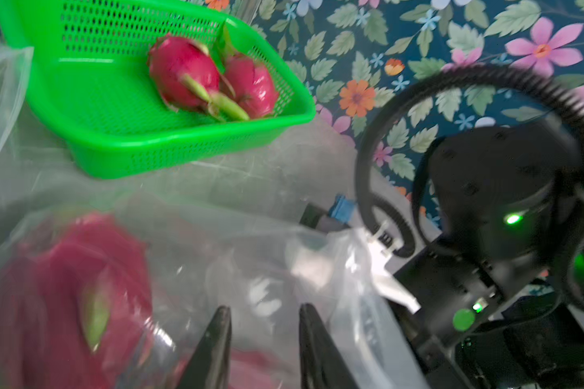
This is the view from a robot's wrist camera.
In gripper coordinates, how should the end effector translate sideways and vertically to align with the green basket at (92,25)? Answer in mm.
left 246 mm / up 79 mm
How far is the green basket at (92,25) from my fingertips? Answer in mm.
about 440 mm
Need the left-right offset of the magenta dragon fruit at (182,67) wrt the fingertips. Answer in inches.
left 4.7 in
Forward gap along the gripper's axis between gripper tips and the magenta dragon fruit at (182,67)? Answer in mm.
about 323 mm
